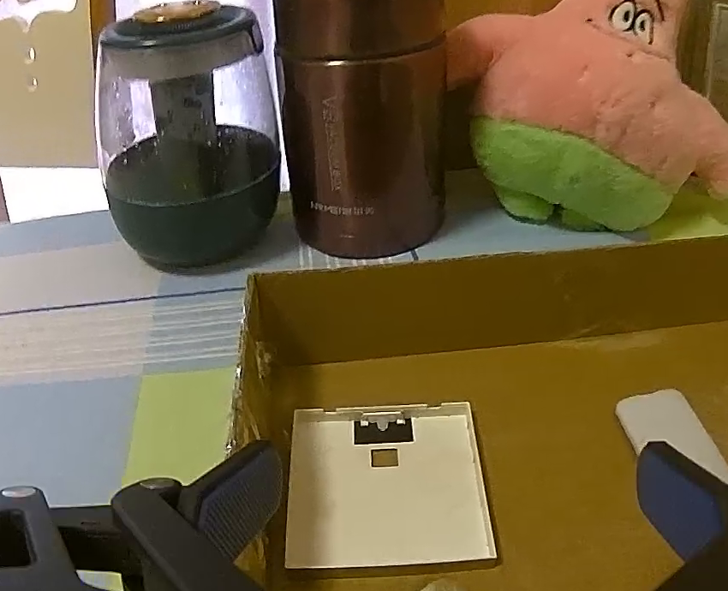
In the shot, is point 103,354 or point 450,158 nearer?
point 103,354

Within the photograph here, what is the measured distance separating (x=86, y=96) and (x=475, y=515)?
0.966 meters

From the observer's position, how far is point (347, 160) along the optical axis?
15.73 inches

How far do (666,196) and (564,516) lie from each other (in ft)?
0.836

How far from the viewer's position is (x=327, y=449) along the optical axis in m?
0.300

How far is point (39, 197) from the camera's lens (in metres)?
1.140

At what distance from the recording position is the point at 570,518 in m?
0.260

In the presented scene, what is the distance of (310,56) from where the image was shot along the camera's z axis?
1.199 feet

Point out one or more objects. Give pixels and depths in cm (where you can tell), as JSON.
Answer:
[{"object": "chair", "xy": [38, 66], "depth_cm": 95.8}, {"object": "pink star plush", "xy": [607, 83], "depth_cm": 36.6}, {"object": "long white remote-like bar", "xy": [676, 432]}, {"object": "shallow cardboard box", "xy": [564, 284], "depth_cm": 32.8}, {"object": "dark glass teapot", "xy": [187, 134]}, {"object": "square white plastic cover", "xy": [389, 492], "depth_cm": 27.8}]

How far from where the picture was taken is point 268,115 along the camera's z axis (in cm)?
41.7

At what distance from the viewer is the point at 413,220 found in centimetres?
43.2

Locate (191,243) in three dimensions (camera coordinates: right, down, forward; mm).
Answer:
(-113, -33, 407)

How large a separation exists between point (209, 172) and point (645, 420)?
0.297 meters

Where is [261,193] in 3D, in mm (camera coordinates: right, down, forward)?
(-69, -68, 421)

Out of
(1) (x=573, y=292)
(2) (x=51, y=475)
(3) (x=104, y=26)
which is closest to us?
(2) (x=51, y=475)

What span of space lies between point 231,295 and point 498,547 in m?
0.235

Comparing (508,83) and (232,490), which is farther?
(508,83)

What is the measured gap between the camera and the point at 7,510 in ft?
0.280
